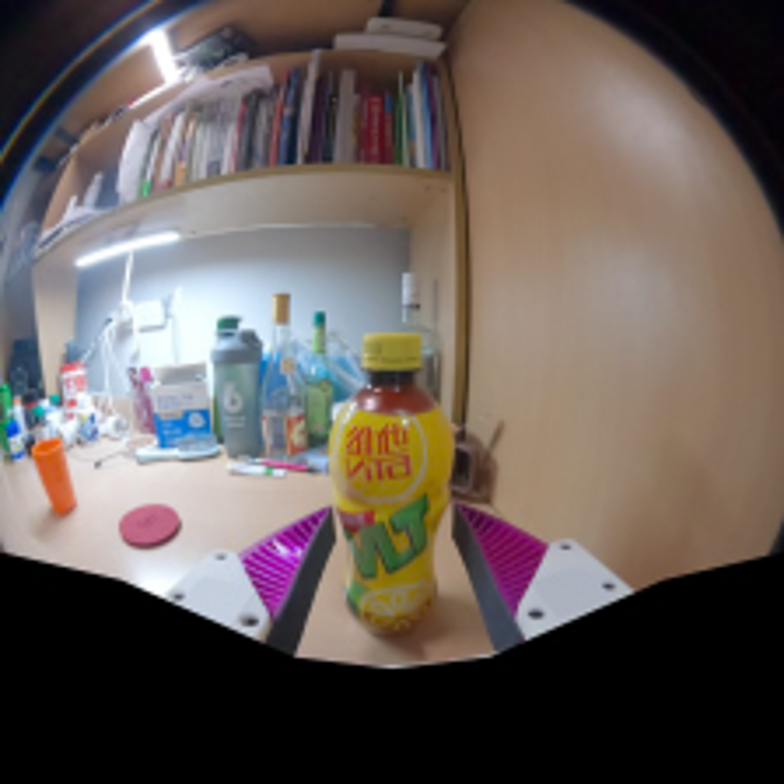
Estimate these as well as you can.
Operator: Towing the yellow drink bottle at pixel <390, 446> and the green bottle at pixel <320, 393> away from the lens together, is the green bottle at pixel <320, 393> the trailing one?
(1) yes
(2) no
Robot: 2
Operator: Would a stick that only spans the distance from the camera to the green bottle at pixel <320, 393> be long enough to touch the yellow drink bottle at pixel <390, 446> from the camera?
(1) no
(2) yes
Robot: 2
